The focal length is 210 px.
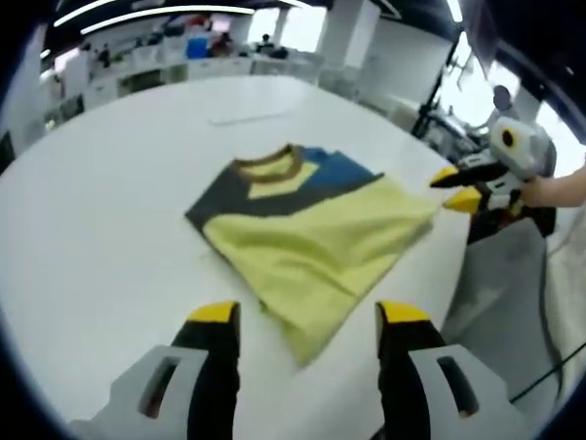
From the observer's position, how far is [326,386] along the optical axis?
140mm

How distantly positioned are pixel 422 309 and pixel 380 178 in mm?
245

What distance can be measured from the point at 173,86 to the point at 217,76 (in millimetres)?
1552

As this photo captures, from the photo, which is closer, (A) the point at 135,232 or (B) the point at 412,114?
(A) the point at 135,232

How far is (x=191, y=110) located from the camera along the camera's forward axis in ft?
1.545

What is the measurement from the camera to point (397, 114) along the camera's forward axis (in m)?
1.851

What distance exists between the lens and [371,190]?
0.335 meters

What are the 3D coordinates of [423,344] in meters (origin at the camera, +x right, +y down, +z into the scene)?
(0.052, 0.052, 0.061)

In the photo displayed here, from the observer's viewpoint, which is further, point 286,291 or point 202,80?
point 202,80

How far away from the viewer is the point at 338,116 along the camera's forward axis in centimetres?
63.8

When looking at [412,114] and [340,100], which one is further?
[412,114]

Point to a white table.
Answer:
(103, 213)

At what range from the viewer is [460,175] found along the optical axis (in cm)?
18.8

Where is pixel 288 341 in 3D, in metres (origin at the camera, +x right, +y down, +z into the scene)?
(-0.006, 0.112, 0.167)

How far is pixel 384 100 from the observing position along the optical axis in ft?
11.911

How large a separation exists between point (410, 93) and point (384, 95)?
0.583 meters

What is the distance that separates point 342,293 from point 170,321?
17.6 cm

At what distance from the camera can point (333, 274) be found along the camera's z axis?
21.0cm
